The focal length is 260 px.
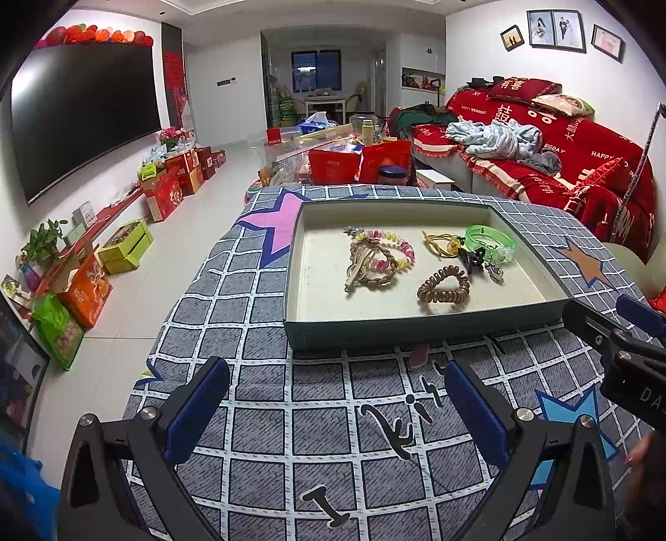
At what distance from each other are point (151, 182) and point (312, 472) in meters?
2.325

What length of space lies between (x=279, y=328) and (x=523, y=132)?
2.014 meters

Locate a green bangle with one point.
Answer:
[493,242]

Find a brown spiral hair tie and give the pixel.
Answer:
(443,287)

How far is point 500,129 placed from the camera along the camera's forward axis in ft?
3.783

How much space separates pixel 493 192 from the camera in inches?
47.37

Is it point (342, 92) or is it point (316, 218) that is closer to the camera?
point (316, 218)

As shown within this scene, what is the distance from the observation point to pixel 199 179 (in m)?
2.205

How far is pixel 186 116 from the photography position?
8.358 ft

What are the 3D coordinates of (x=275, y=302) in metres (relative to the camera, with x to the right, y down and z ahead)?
(-0.059, 0.017, 0.244)

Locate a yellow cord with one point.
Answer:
(441,244)

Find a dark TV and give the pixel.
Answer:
[83, 117]

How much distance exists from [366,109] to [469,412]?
20.376ft

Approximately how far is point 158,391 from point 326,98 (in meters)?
6.052

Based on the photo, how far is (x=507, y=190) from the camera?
105.2cm

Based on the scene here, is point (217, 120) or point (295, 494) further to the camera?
point (217, 120)

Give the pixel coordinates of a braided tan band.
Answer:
[381,260]

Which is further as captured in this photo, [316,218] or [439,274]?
[316,218]

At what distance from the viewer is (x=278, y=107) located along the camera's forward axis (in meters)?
4.521

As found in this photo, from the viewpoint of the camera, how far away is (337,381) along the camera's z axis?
18.0cm

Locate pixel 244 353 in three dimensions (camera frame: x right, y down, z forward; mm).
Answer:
(-76, 57, 199)

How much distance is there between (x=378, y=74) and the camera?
13.114 ft

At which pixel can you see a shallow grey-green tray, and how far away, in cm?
(416,327), 18.6 cm
